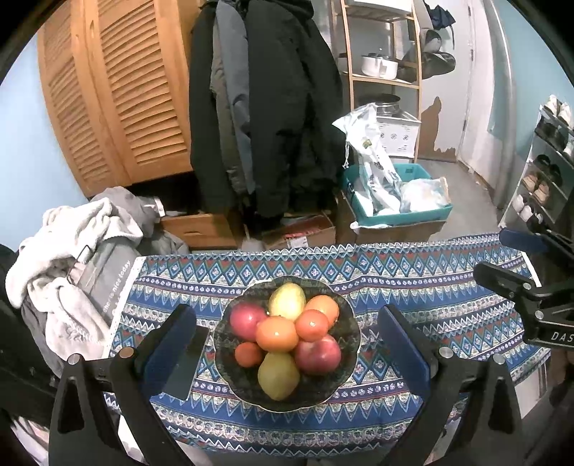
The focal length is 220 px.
Camera distance of the teal crate at (405, 212)?
A) 0.611m
B) 0.945m
Answer: A
What's the depth of the blue patterned tablecloth at (413, 279) in this frame?
A) 1.496m
B) 2.868m
C) 0.407m
D) 0.780m
Answer: C
Could you estimate how much farther the spot at (196, 136) is from the camera than the dark bowl at (334, 387)?
A) 0.279m
B) 0.181m
C) 0.117m
D) 0.076m
Answer: A
Along the viewing direction, how far away is the spot at (415, 196)?
A) 0.373m
B) 0.606m
Answer: B
Find the distance between the spot at (440, 296) and the camera.
A) 0.602m
B) 0.145m
C) 0.375m
D) 0.233m
Answer: C
How far is the spot at (154, 276) from me, looking through this camera?
A) 1.162m
B) 0.445m
C) 0.719m
Answer: B
